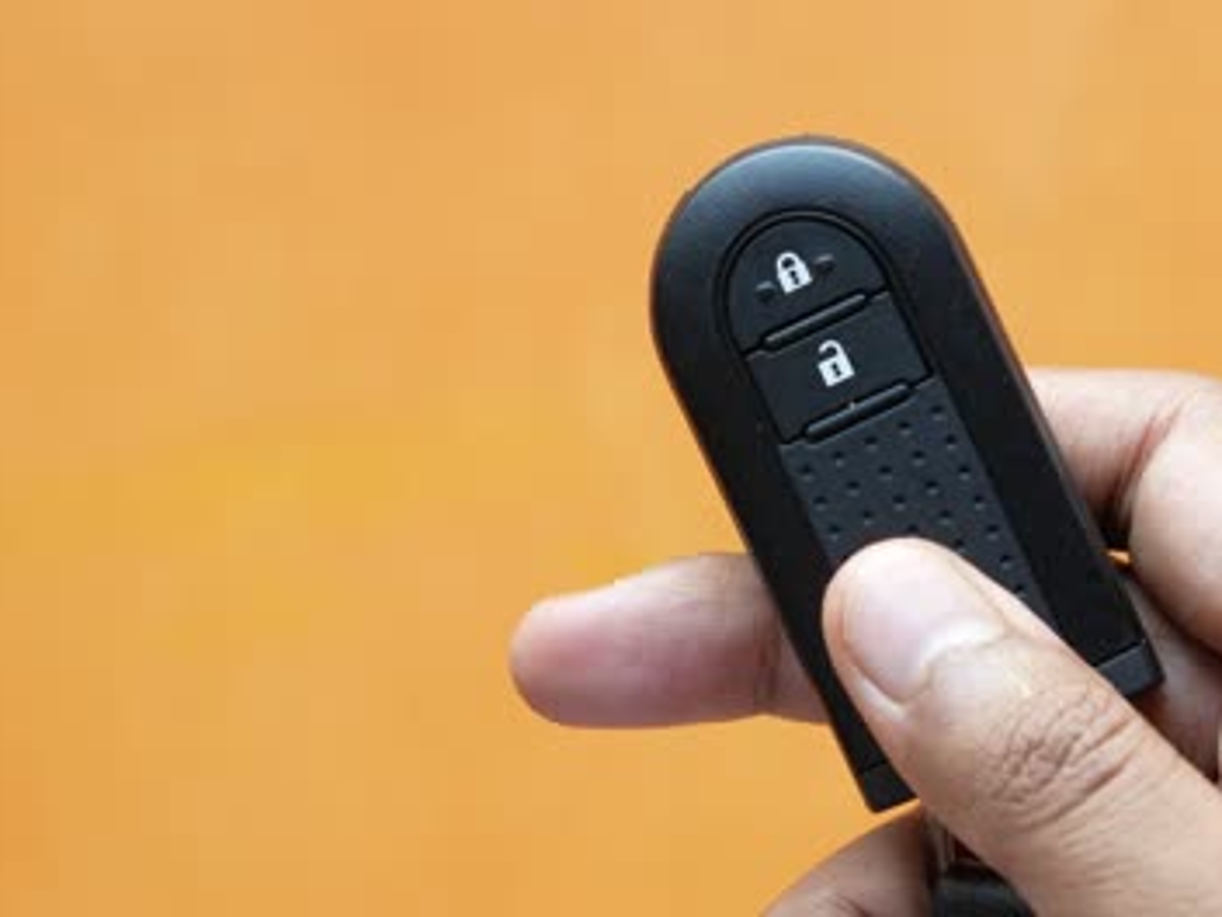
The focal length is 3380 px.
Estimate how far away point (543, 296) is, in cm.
53.3
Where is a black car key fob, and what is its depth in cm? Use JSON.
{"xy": [869, 404], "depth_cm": 38.3}
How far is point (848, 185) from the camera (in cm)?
38.1
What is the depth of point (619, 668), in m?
0.430
